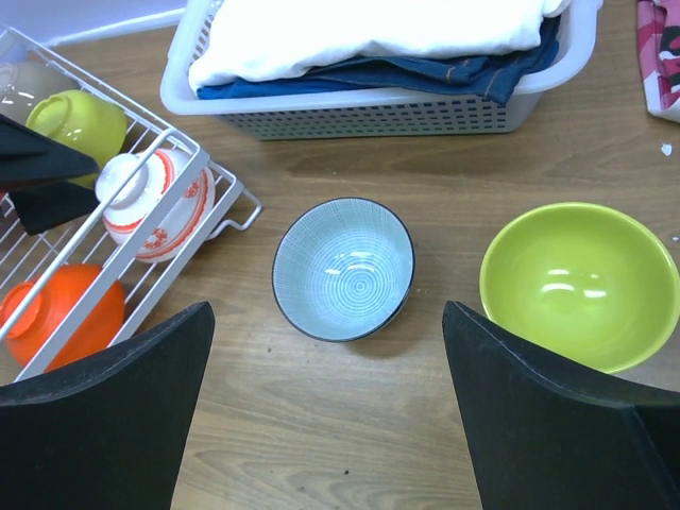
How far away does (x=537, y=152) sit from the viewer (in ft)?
1.158

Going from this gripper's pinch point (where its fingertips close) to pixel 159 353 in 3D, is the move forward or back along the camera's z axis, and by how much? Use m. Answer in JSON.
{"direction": "back", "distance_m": 0.042}

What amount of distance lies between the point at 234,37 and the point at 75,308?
25.2cm

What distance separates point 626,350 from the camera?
0.247 metres

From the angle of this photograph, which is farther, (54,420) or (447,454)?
(447,454)

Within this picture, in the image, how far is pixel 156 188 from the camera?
34.3 cm

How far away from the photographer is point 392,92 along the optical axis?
289 mm

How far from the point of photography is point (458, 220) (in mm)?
355

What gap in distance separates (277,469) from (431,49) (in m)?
0.335

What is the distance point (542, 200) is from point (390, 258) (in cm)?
13.3

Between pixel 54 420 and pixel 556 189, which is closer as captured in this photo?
pixel 54 420

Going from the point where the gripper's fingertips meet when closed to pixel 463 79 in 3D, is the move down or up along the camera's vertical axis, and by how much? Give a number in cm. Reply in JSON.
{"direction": "up", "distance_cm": 12.8}

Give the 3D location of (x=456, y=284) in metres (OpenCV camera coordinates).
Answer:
(0.092, 0.022, 0.338)

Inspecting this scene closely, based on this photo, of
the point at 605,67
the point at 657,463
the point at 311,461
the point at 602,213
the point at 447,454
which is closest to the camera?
the point at 657,463

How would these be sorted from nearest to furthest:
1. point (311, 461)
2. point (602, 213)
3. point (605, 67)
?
point (602, 213) < point (311, 461) < point (605, 67)

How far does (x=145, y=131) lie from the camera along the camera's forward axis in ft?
1.694

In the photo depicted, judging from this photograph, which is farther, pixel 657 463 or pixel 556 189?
pixel 556 189

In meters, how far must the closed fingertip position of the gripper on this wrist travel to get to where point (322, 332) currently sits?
0.160

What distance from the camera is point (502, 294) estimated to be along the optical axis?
0.938 ft

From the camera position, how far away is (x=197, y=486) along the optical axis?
1.153ft

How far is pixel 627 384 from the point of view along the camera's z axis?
2.97 inches

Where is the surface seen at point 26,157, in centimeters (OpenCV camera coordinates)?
(-24.8, -7.8, 32.3)

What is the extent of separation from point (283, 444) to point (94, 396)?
290 mm

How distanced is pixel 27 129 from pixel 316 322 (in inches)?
10.78

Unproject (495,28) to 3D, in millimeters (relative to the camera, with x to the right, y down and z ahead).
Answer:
(100, -149, 269)

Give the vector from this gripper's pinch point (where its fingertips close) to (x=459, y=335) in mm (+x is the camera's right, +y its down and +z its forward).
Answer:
(42, 4, -21)

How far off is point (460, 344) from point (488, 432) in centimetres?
2.9
